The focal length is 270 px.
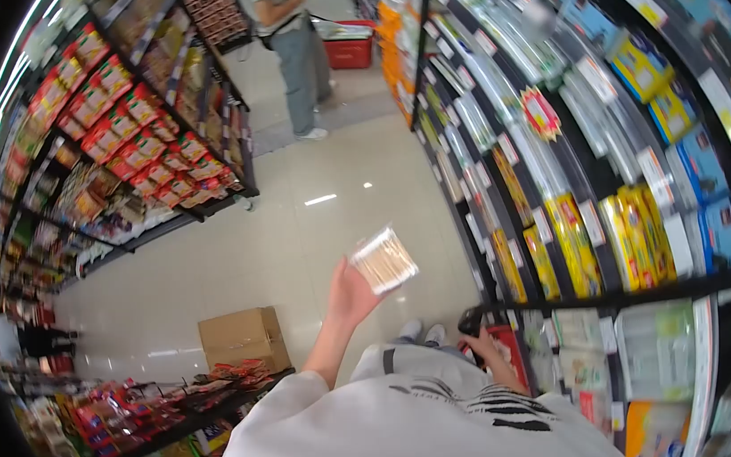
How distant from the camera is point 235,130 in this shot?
1.619 m

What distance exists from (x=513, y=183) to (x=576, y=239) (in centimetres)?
37.1

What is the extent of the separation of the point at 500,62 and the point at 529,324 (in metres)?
0.943

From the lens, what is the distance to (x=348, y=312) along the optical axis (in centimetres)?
43.5

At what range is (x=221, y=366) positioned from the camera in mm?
1089

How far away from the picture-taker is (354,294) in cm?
43.8

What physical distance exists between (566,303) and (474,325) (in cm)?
29.7

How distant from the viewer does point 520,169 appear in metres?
0.705

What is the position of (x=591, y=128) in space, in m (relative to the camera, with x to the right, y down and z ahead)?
(0.530, -0.240, 0.450)

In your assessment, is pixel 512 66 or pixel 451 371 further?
pixel 512 66

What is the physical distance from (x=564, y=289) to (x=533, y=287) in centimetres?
19.8

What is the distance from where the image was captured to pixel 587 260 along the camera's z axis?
538 millimetres

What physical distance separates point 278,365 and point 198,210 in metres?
1.092

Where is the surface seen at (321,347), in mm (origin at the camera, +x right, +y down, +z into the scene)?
(-77, 201, 430)

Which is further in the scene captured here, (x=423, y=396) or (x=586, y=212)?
(x=586, y=212)

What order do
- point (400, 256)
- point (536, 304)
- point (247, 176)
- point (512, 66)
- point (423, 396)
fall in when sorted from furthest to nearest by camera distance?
point (247, 176)
point (536, 304)
point (512, 66)
point (400, 256)
point (423, 396)

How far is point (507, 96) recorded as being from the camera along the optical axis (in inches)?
26.85

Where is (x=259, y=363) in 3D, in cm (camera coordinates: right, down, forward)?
(-49.1, 60.7, 106.8)

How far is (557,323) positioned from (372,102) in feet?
5.857

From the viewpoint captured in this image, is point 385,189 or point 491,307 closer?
point 491,307

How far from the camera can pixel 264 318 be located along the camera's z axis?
1353mm

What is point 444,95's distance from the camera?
3.423ft

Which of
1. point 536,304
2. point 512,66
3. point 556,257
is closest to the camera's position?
point 512,66
